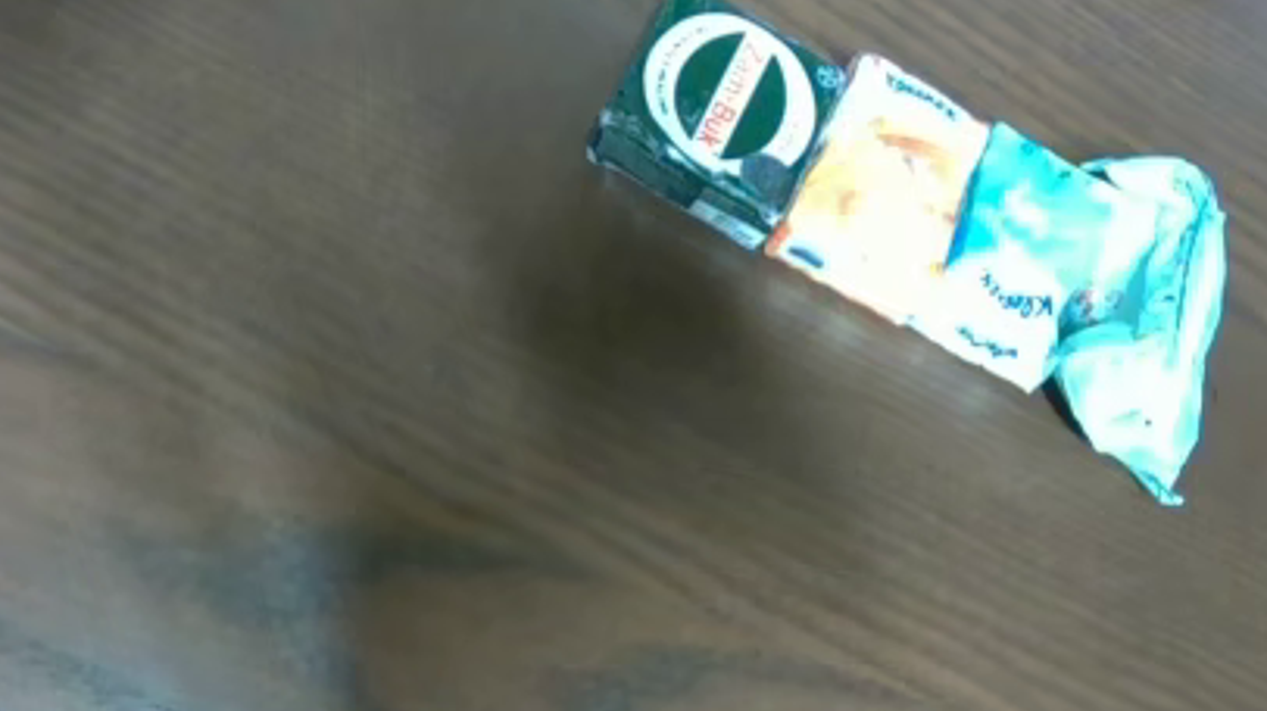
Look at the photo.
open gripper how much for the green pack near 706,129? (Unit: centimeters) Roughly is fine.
6 cm

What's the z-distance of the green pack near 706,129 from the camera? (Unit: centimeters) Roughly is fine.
30 cm

